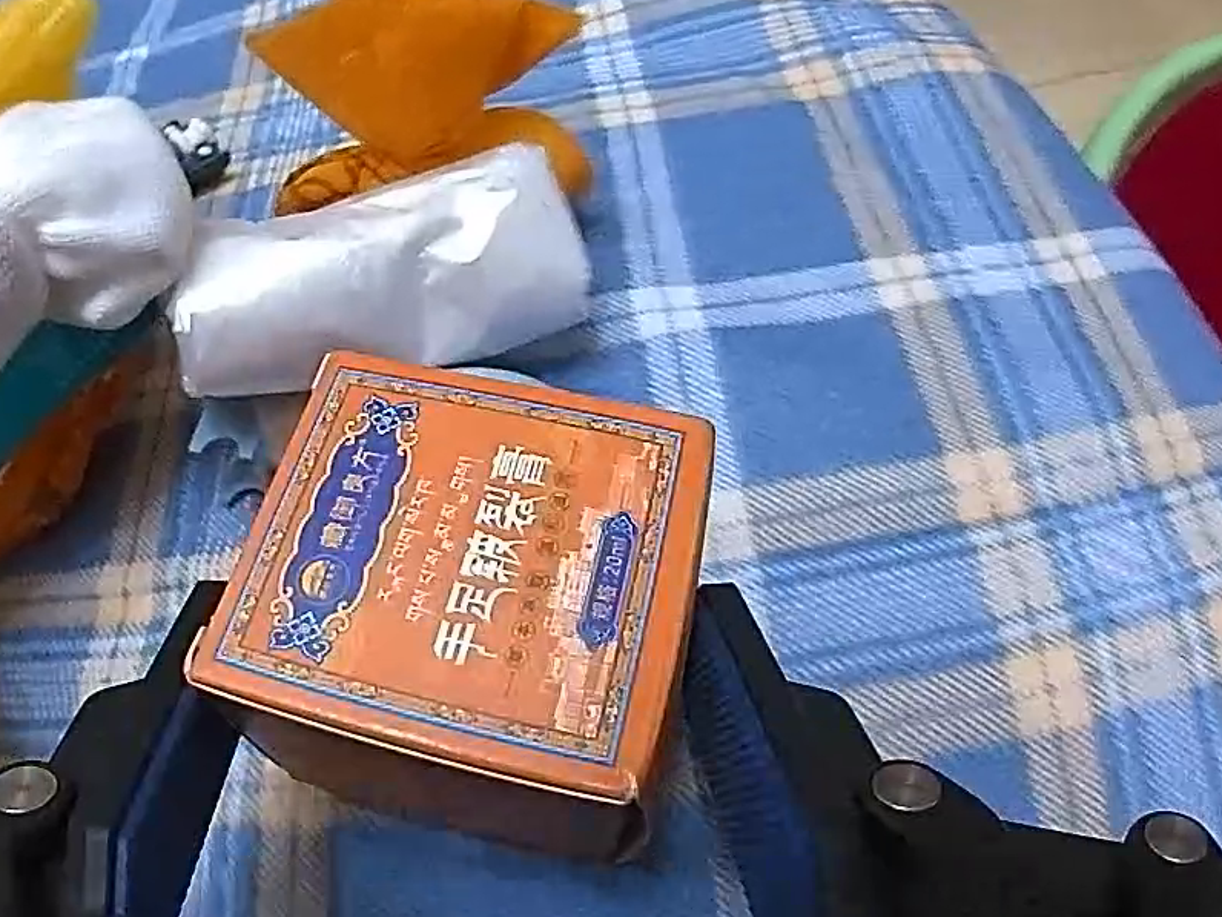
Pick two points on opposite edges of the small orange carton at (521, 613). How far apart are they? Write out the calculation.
True span ≈ 4.7 cm
Opposite edges: (243, 554), (682, 647)
Span in the image = √((682 - 243)² + (647 - 554)²) = 449 px
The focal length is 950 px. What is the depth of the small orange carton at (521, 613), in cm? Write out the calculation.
Depth = focal length × true span / span in the image = 950 × 4.7 / 449 = 9.9 cm
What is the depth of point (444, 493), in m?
0.101
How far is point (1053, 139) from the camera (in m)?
0.185
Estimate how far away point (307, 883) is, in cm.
12.3
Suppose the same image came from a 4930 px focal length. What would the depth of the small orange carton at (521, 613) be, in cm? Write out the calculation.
Depth = focal length × true span / span in the image = 4930 × 4.7 / 449 = 51.6 cm
